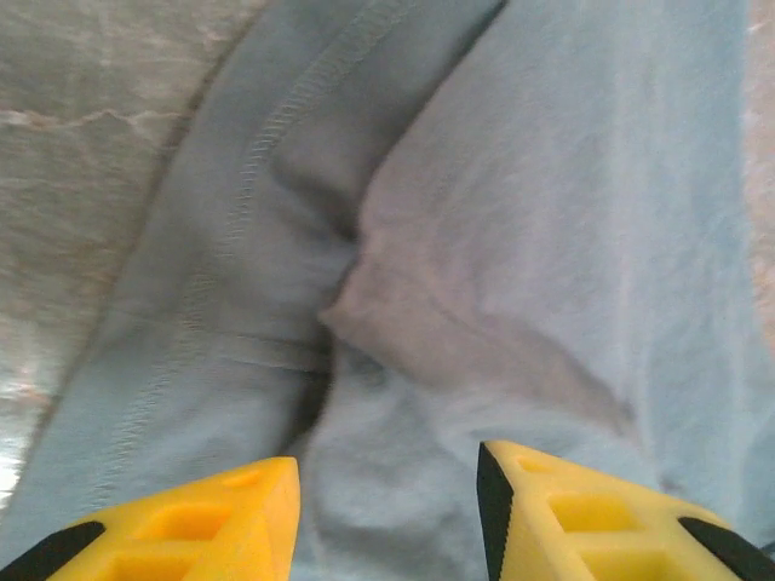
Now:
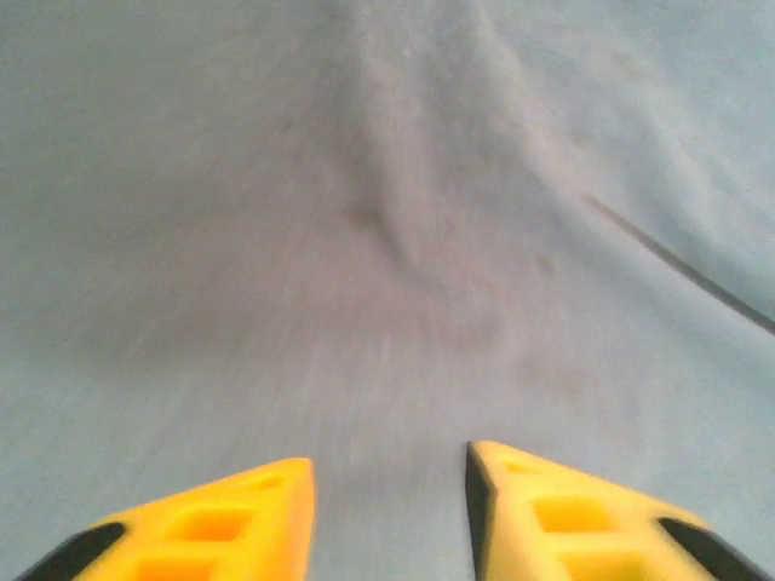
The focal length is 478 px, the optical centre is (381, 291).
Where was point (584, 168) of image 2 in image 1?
out of view
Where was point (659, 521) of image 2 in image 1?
on the gripper
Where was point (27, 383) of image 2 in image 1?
out of view
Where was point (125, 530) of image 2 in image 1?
on the gripper
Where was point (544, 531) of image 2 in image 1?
on the gripper
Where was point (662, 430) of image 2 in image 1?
[602, 136]
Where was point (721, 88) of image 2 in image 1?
out of view
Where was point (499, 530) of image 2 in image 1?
on the gripper
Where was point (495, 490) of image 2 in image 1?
on the gripper
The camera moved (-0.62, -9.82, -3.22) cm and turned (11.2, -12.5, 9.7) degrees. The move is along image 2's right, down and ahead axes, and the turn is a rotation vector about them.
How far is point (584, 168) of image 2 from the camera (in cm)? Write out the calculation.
Same point in image 1: out of view, so can't triangulate
Estimated depth: about 17.3 cm
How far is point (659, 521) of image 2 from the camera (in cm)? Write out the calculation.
Same point in image 1: it moves with the camera, so can't triangulate
Estimated depth: about 6.2 cm
